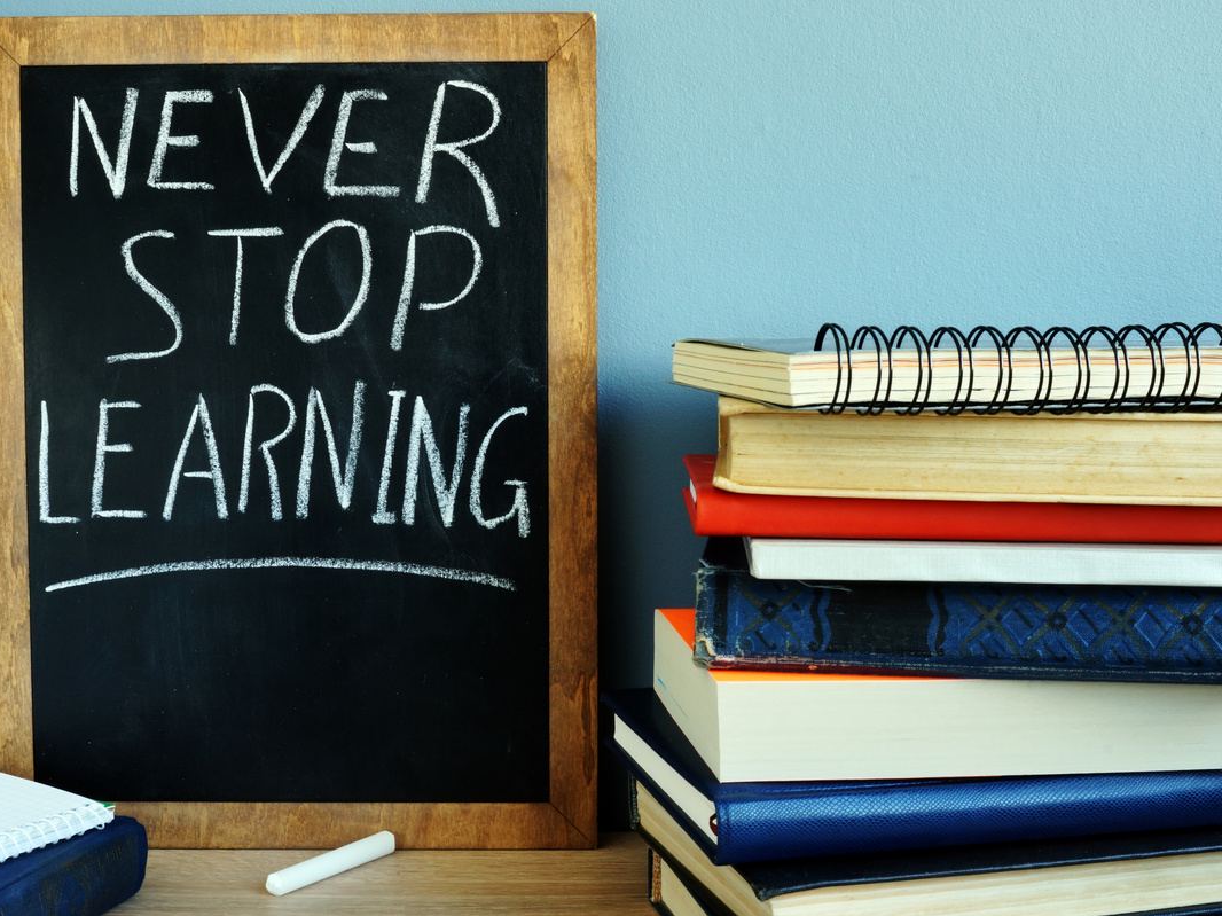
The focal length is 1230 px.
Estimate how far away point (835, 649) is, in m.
0.48
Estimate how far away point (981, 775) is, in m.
0.47
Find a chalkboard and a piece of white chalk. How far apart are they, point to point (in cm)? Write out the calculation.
Chalkboard: pixel (289, 421), depth ≈ 60.3 cm
Piece of white chalk: pixel (330, 862), depth ≈ 57.1 cm
Difference across the image ≈ 20.8 cm
Depth difference = 60.3 - 57.1 = 3.2 cm
Straight-line distance = sqrt(difference across the image^2 + depth difference^2) = sqrt(20.8^2 + 3.2^2) = 21.0 cm
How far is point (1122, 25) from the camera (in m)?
0.60
